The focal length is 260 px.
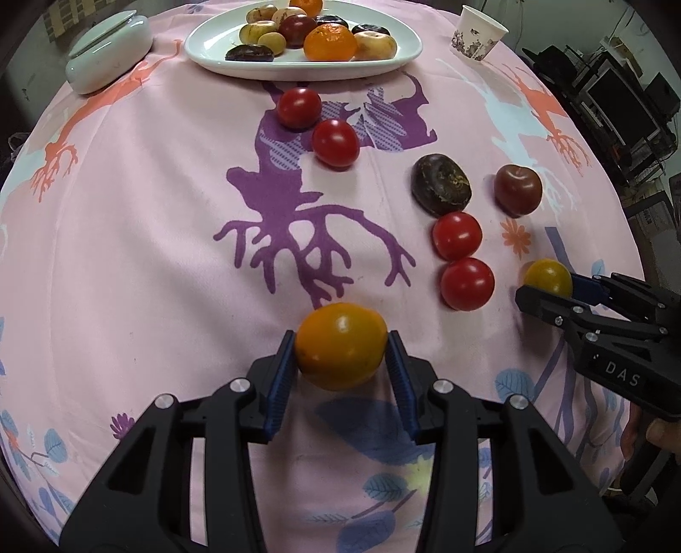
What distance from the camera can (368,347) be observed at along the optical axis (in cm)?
10.0

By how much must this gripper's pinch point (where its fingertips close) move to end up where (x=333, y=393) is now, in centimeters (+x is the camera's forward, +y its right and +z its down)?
(-1.1, -0.3, 2.6)

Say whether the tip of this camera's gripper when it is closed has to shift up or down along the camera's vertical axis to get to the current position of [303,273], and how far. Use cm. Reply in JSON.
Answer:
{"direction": "up", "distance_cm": 3.3}

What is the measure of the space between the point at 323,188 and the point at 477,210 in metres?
0.110

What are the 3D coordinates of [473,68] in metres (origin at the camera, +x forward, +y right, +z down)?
(0.245, 0.184, -0.279)

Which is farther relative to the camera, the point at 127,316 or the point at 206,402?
the point at 127,316

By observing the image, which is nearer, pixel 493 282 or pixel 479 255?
pixel 493 282

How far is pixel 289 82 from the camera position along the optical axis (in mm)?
182

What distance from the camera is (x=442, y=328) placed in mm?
138

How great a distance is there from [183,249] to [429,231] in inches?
5.75

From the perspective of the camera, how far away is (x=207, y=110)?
0.519ft

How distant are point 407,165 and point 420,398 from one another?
0.149 m

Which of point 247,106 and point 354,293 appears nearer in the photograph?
point 354,293

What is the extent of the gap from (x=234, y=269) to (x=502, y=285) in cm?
16.8

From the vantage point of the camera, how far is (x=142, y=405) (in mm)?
98

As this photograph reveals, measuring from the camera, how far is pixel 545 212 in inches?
7.17

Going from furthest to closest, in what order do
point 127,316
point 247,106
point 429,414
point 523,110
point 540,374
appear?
1. point 523,110
2. point 247,106
3. point 540,374
4. point 127,316
5. point 429,414

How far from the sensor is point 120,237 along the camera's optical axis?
122 millimetres

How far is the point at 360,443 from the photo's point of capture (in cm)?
11.3

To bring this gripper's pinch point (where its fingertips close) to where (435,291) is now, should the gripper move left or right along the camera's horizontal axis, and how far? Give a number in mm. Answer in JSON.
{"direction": "right", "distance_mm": 55}

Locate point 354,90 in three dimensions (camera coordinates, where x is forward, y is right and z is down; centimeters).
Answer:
(18.8, 1.2, -15.6)

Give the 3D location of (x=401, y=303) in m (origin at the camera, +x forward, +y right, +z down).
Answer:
(0.138, 0.033, 0.018)

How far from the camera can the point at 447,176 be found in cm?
14.6

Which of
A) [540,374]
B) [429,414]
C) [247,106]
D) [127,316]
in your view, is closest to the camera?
[429,414]

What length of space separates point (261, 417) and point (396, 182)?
150 mm

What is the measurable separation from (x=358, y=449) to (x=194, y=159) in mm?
202

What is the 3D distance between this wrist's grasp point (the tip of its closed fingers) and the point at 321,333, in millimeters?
33
